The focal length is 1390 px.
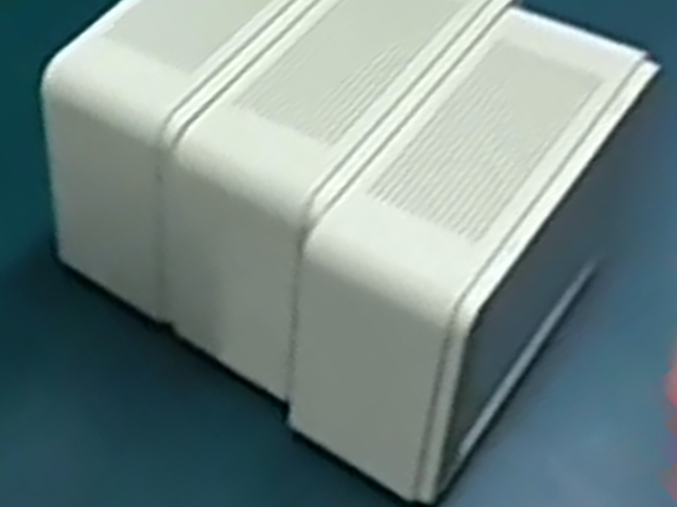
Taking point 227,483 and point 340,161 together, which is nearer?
point 340,161

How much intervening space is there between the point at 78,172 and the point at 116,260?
0.040 m

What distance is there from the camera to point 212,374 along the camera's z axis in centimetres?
48.0

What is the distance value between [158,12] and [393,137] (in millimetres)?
95

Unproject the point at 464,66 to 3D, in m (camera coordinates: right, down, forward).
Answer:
(0.040, -0.060, 0.452)

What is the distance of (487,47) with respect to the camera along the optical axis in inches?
18.07

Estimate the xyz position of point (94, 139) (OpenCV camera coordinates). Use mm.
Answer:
(-79, -37, 442)

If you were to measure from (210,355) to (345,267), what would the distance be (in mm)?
95

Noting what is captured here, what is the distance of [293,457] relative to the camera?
469mm

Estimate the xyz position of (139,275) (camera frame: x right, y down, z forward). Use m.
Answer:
(-0.070, 0.008, 0.484)

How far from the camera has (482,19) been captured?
0.467 m

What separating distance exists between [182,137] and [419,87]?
7.7 cm

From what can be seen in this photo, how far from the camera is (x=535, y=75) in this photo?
17.84 inches

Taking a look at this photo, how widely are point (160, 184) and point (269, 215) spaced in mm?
43

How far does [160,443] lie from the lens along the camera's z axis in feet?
1.504

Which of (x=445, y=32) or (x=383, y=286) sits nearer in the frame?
(x=383, y=286)

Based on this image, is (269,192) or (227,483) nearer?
(269,192)

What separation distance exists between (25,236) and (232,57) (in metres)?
0.115

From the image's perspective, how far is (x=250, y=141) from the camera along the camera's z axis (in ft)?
1.390

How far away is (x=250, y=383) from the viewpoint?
480 mm

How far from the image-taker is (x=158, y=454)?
45.6 centimetres
